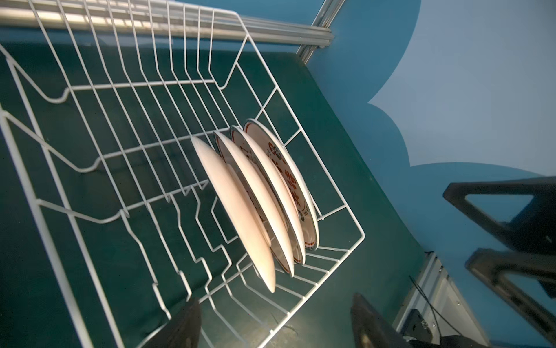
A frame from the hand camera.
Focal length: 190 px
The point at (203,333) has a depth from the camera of 263 millimetres.
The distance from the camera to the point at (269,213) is 165 millimetres.
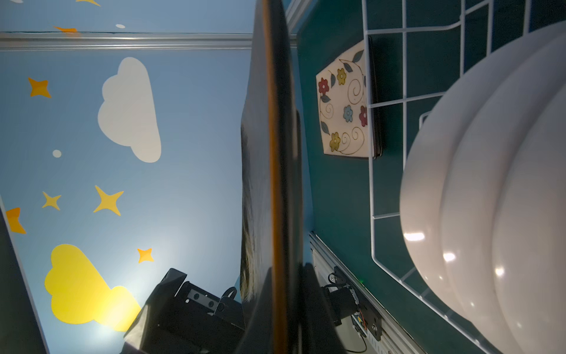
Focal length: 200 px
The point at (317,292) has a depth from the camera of 69 millimetres.
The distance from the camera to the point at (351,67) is 411 millimetres.
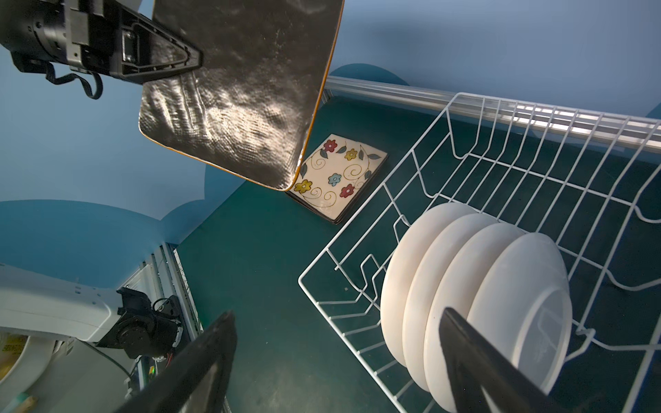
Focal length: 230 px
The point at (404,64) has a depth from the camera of 582 millimetres.
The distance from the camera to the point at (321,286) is 452 millimetres.
